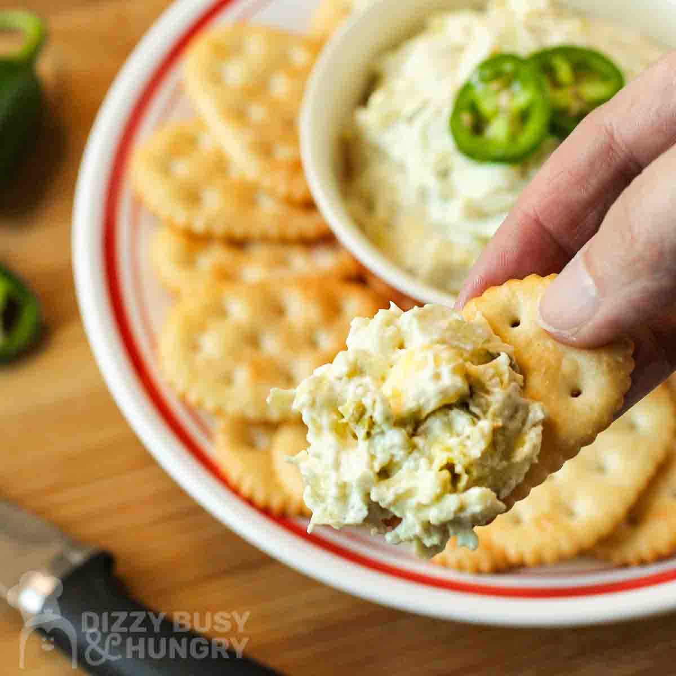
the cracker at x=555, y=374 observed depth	0.24 m
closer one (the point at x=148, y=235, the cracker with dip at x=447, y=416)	the cracker with dip at x=447, y=416
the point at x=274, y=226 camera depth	0.36 m
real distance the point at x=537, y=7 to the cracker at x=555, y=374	0.15 m
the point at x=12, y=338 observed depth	0.36 m
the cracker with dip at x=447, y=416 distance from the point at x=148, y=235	0.15 m
